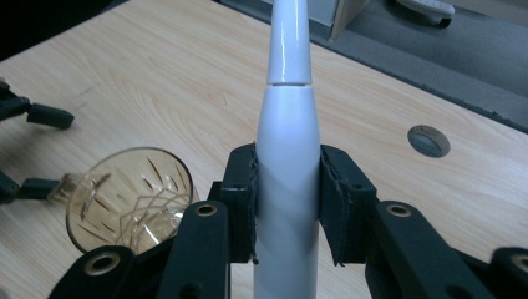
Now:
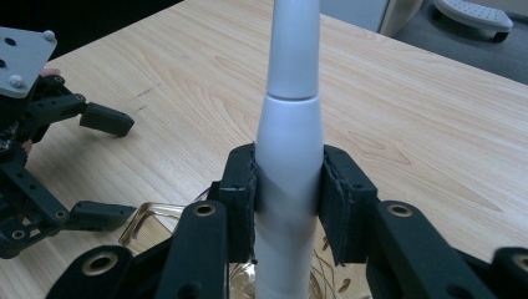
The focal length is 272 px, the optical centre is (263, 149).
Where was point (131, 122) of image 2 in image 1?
[71, 117]
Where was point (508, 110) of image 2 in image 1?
[375, 98]
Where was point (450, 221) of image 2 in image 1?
hidden
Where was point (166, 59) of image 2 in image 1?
[106, 60]
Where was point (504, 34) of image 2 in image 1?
[448, 20]
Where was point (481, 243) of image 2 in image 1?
hidden
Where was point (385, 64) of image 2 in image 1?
hidden
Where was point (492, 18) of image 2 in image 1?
[437, 5]
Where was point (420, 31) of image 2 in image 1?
[374, 17]
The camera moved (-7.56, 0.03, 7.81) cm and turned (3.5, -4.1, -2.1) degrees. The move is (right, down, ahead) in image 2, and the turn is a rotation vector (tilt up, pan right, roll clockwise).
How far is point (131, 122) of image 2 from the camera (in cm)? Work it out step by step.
Match in image 1: (71, 117)
Lens distortion: small
Without the rotation = (71, 117) rotated by (-3.5, 4.1, 2.1) degrees = (101, 129)
Shift in x = 101 - 131 = -30 px
Pixels from centre = 101 - 263 = -162 px
Depth = (focal length * move right - pixels from centre * move ahead) / shift = (272 * (-7.56) - (-162) * 7.81) / (-30) = (-2056.32 - (-1265.22)) / (-30) = -791.1 / (-30) = 26.4 cm
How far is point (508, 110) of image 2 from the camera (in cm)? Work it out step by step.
Match in image 1: (375, 98)
Lens distortion: small
Without the rotation = (375, 98) rotated by (-3.5, 4.1, 2.1) degrees = (399, 118)
Shift in x = 399 - 508 = -109 px
Pixels from centre = 399 - 263 = 136 px
Depth = (focal length * move right - pixels from centre * move ahead) / shift = (272 * (-7.56) - 136 * 7.81) / (-109) = (-2056.32 - 1062.16) / (-109) = -3118.48 / (-109) = 28.6 cm
